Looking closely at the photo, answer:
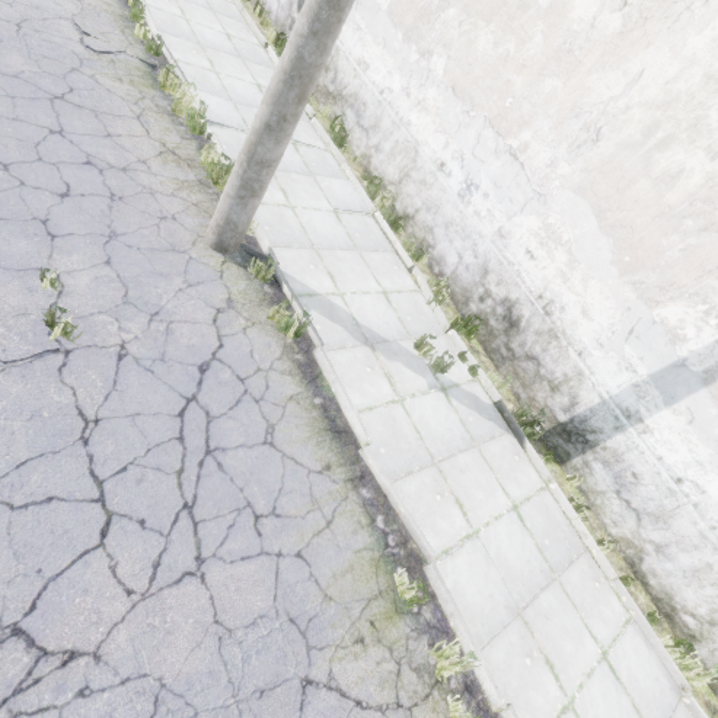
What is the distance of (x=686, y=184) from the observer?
6.25 meters

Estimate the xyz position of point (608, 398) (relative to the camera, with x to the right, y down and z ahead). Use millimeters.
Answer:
(3849, 597, 7330)

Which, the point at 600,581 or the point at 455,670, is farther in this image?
the point at 600,581

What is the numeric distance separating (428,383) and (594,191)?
151 inches

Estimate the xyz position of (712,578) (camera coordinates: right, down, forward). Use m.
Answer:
(4.88, 3.03, 6.64)

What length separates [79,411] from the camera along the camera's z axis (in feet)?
14.4

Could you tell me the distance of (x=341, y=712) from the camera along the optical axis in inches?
164

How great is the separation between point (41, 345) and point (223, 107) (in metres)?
6.47

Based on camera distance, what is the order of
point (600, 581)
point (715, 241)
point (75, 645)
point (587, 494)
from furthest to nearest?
point (587, 494)
point (600, 581)
point (715, 241)
point (75, 645)

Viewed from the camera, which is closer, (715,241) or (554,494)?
(715,241)

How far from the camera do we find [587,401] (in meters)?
7.56

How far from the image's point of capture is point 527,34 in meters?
7.47

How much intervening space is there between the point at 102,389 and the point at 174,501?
134 centimetres

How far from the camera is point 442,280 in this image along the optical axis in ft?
29.9

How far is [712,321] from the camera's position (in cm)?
625

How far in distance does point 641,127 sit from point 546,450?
5090mm

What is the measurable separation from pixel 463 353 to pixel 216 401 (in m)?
4.53

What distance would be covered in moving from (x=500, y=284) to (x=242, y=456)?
5619mm

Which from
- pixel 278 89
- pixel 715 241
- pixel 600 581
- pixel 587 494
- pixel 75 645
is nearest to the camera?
pixel 75 645

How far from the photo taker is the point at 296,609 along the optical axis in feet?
14.6

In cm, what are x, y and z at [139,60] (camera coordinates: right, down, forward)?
(-403, -547, 828)

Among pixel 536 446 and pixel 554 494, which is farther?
pixel 536 446

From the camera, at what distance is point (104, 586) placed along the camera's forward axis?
3.75 m
